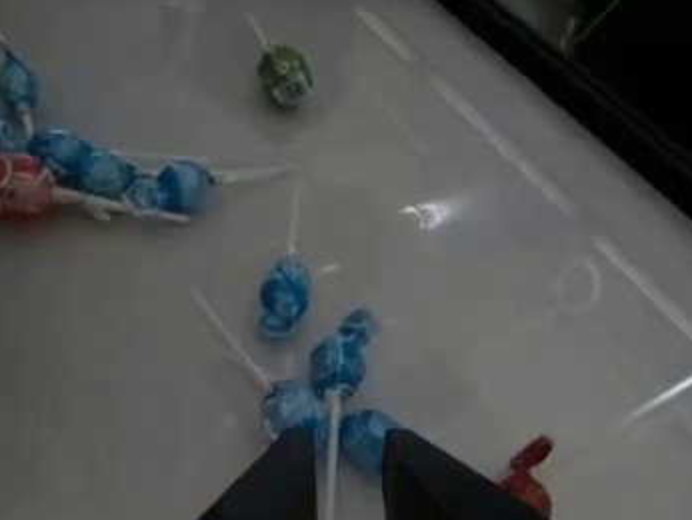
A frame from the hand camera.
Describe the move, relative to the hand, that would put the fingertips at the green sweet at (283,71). Left by 1.5 centimeters / up by 7.0 centimeters / forward by 26.5 centimeters
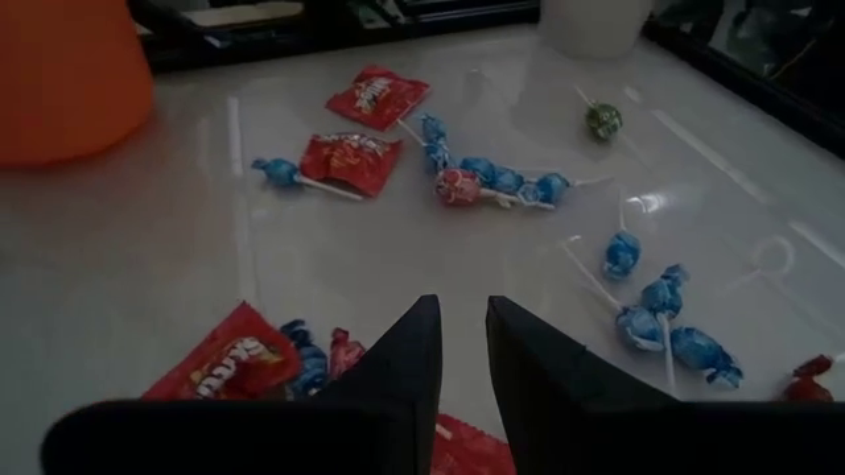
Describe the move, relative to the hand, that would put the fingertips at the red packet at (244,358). Left by 9.9 centimeters / down by 7.1 centimeters / forward by 7.9 centimeters
